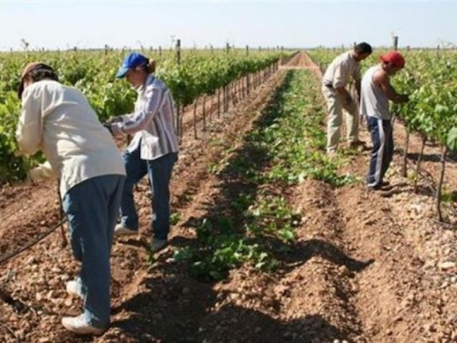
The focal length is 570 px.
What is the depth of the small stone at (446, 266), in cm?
532.4
